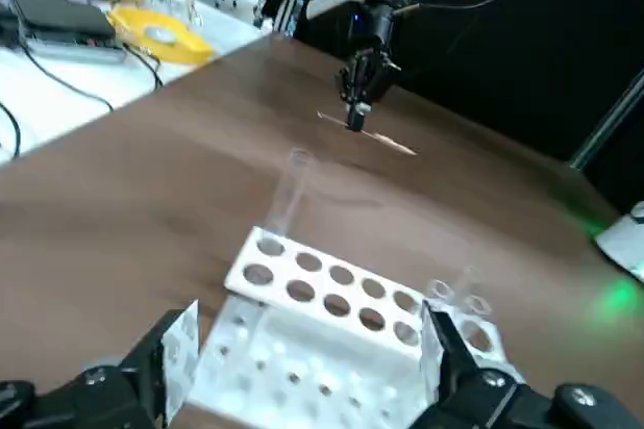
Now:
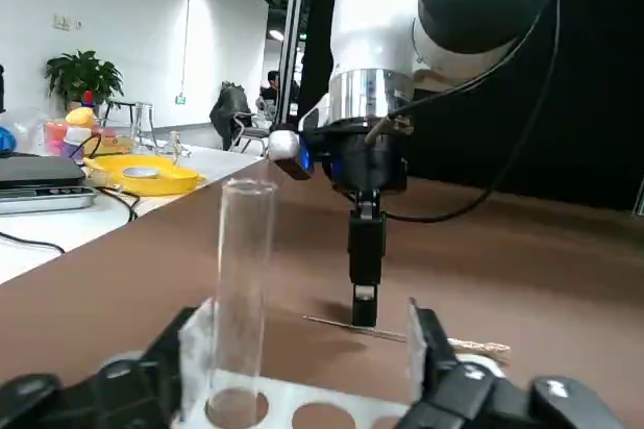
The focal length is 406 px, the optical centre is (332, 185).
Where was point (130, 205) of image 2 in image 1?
[154, 69]
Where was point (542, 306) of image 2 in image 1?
[453, 223]
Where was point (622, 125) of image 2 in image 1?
[591, 87]
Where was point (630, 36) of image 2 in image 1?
[634, 6]
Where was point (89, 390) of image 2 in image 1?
on the gripper
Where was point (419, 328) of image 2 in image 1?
on the gripper
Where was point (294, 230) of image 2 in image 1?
[288, 122]
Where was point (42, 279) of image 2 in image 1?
[105, 130]
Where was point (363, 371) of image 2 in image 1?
[322, 239]
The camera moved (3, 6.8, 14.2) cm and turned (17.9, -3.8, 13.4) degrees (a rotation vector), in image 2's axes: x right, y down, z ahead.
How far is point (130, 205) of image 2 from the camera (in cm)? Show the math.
In image 1: (154, 69)
Lens distortion: small
Without the rotation = (154, 69) rotated by (-17.9, 3.8, -13.4) degrees = (182, 238)
Disparity in x = 182 - 130 = 52 px
Pixels from centre = 182 - 332 = -150 px
Depth = (focal length * move right - pixels from centre * move ahead) / disparity = (406 * 3 - (-150) * 14.2) / 52 = (1218 - (-2130)) / 52 = 3348 / 52 = 64.4 cm
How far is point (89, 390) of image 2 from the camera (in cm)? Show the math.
In image 1: it moves with the camera, so can't triangulate
Depth by eye: about 9.4 cm
